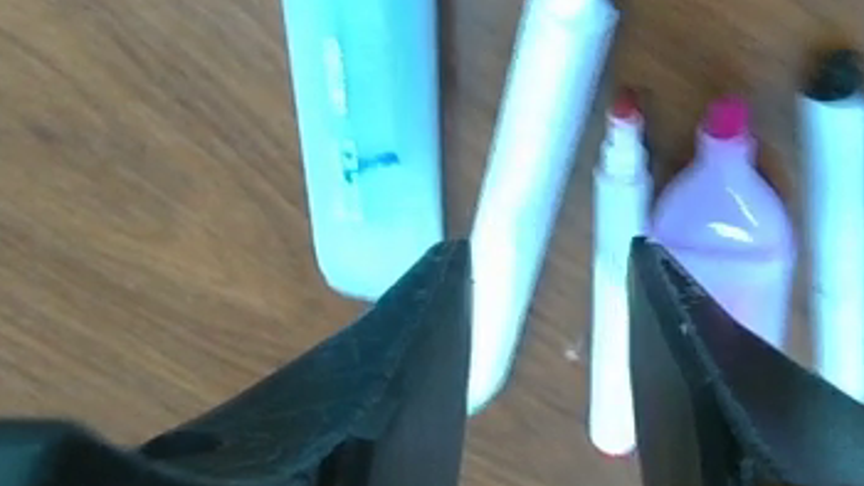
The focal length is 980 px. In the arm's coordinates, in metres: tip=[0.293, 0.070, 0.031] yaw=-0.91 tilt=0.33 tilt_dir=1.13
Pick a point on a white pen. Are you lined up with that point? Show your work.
White pen: at (840, 114)
Where the gripper would land: (563, 193)
Gap right in the image ≈ 0.042 m
Gap up in the image ≈ 0.020 m
Image right, in the arm's axes = (cos(yaw), sin(yaw)) = (cos(-0.91), sin(-0.91)) = (0.614, -0.790)
Image up, in the arm's axes = (-sin(yaw), cos(yaw)) = (0.790, 0.614)
Move = gap right · image right + gap up · image up = 0.042 · (0.614, -0.790) + 0.020 · (0.790, 0.614) = (0.042, -0.021) m
Goal = tip + move = (0.293, 0.070) + (0.042, -0.021) = (0.335, 0.049) m
Length of the move = √(0.042² + (-0.021)²) = 0.047 m
Lined up (within 0.02 m)? 0.047 ≥ 0.02, so no
